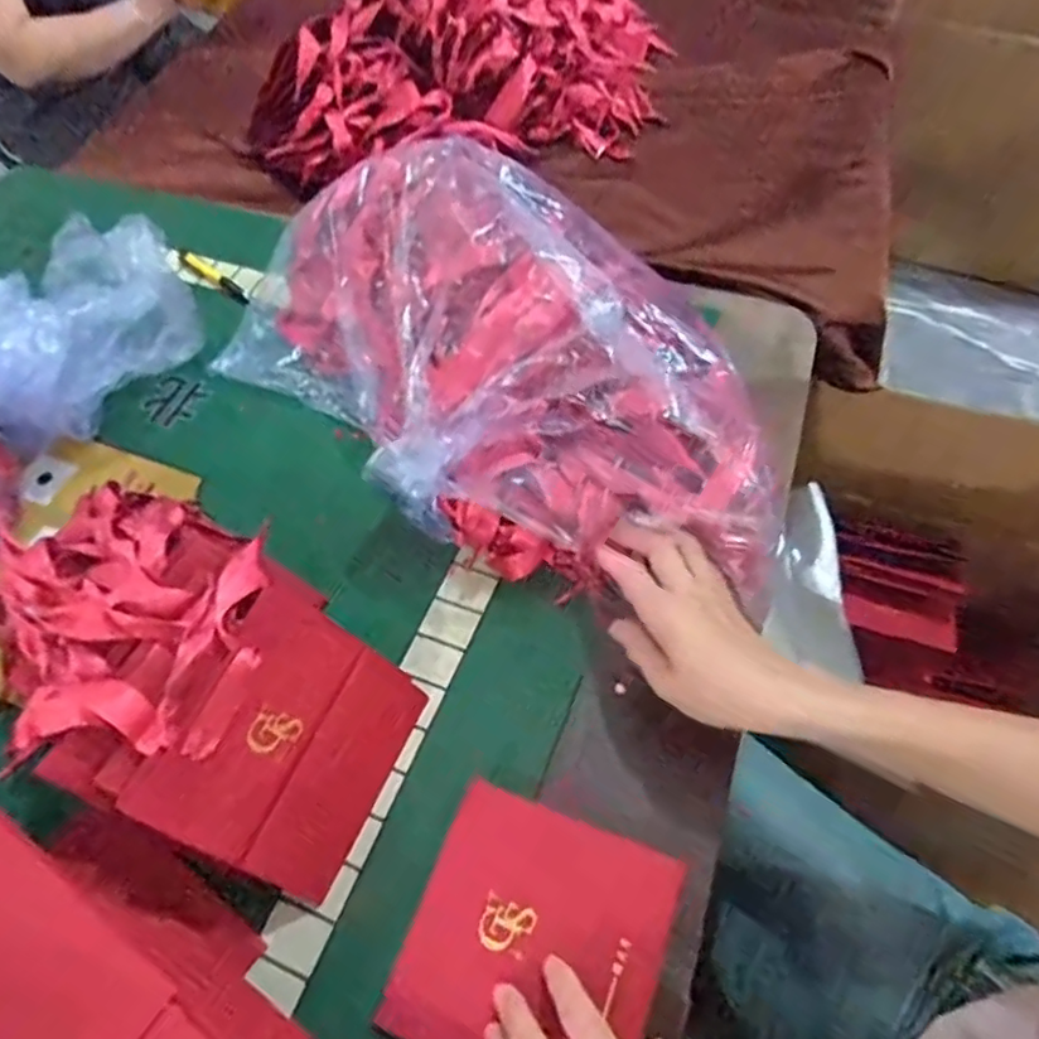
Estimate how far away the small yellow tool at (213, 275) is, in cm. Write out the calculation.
Opposite edges: (178, 252), (249, 301)
Real span parallel to the image plane ≈ 8.9 cm
Span in the image = √((249 - 178)² + (301 - 252)²) = 86 px
Focal length ≈ 720 px
Distance from the camera = focal length · real span / span in the image = 720 · 8.9 / 86 = 74.5 cm
